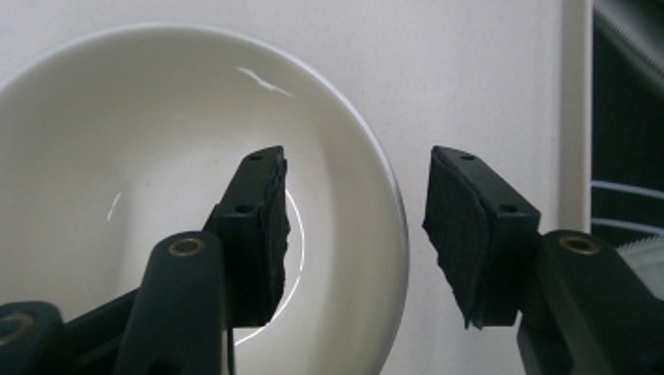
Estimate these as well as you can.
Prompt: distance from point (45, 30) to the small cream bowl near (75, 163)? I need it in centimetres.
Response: 7.3 cm

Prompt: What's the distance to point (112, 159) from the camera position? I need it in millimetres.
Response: 147 mm

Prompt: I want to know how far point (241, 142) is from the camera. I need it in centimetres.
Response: 15.6 cm

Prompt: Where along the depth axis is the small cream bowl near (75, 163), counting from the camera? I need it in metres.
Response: 0.138 m

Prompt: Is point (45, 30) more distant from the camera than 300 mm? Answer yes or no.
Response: no

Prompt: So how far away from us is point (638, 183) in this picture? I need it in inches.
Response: 7.4 in

